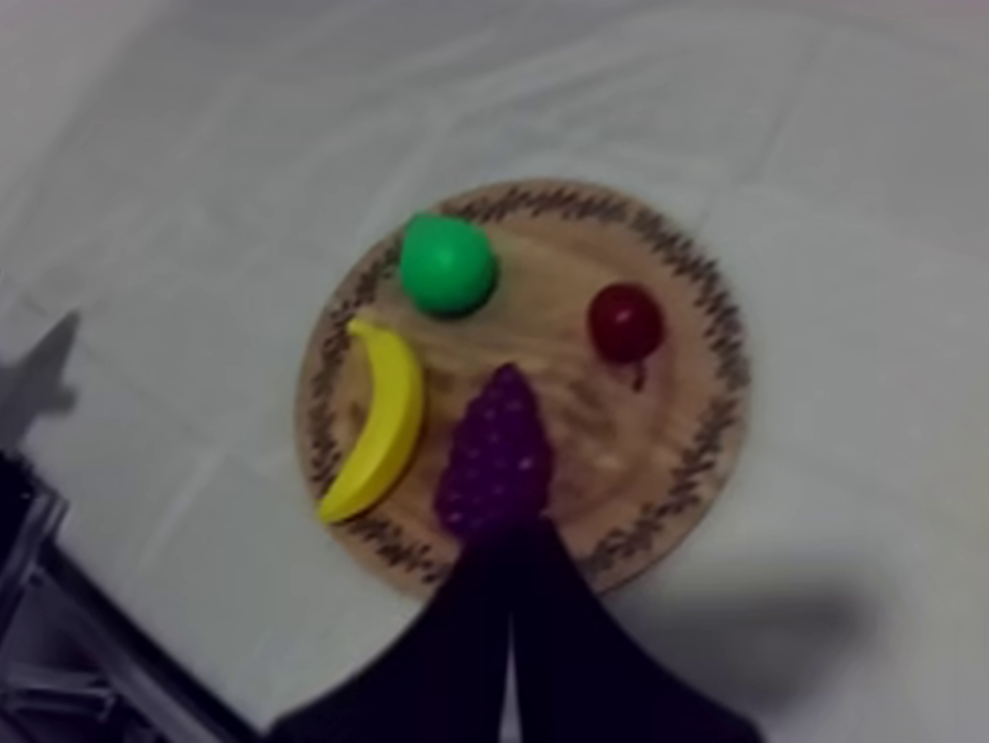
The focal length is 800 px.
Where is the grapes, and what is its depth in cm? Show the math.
Location: (493, 456)
Edge pixels: (451, 444), (549, 472)
Size in the image = sqrt((549 - 451)^2 + (472 - 444)^2) = 102 px
Physical size ≈ 5.9 cm
Depth = focal length * physical size / size in the image = 800 * 5.9 / 102 = 46.3 cm
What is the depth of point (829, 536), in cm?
43.6
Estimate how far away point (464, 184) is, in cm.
59.7
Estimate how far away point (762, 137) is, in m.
0.557
